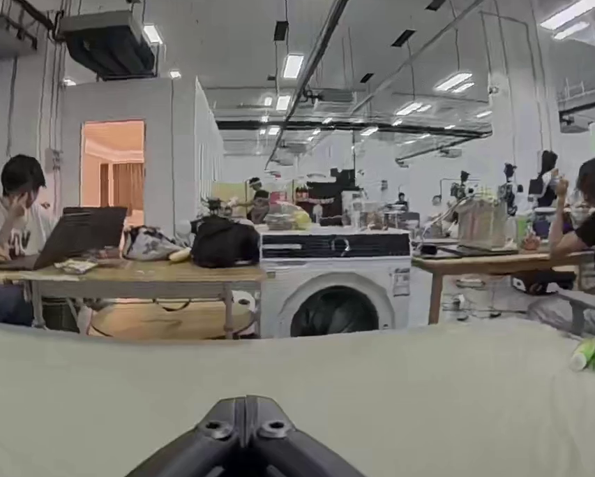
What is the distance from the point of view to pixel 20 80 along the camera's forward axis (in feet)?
15.983

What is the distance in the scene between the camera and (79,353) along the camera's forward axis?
0.895m

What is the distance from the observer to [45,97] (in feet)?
16.705

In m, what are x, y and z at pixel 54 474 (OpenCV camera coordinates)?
(-0.319, 0.332, 0.413)

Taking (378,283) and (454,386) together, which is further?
(378,283)

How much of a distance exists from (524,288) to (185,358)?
4.045m

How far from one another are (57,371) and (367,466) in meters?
0.685

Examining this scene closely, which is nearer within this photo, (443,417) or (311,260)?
(443,417)

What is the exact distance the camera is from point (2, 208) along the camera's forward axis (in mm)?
1484

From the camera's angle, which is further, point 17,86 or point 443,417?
point 17,86

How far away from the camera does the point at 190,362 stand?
920mm

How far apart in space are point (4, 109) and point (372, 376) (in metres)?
6.628

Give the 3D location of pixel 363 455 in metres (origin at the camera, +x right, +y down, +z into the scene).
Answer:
(0.110, 0.329, 0.551)

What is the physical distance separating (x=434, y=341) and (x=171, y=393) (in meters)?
0.733

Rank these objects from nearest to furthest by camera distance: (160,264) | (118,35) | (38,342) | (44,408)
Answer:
(44,408), (38,342), (160,264), (118,35)

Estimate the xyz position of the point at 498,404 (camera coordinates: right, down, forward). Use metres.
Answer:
(0.401, 0.320, 0.683)

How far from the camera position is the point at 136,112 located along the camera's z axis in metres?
5.874

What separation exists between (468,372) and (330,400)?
1.150ft

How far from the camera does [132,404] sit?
0.663 meters

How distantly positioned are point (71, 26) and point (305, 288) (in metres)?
5.002

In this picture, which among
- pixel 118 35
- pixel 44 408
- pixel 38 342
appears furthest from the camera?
pixel 118 35

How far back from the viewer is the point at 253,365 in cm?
92.6

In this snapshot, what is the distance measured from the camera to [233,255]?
4.500 ft
